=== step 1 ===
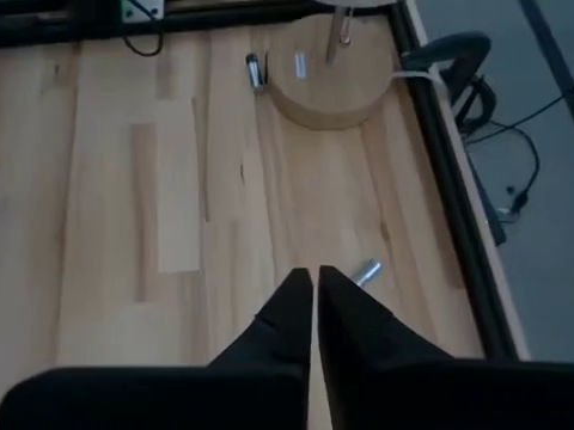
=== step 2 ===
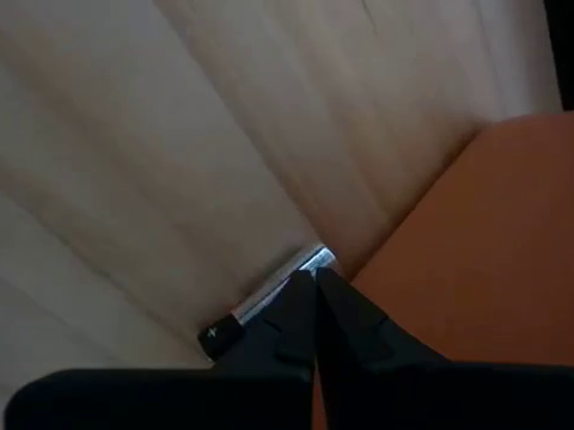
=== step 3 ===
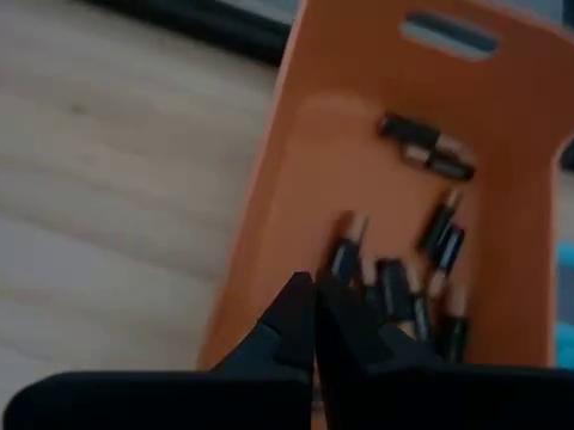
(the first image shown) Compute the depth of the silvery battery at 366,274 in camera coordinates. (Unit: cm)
36.8
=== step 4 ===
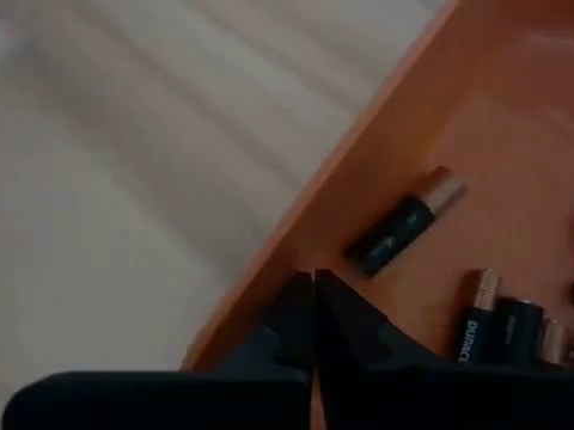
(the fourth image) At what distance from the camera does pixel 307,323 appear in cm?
7.3
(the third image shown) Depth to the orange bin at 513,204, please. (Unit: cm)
21.8
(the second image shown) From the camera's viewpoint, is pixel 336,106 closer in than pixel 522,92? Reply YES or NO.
YES.
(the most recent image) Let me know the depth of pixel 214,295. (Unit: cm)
15.9
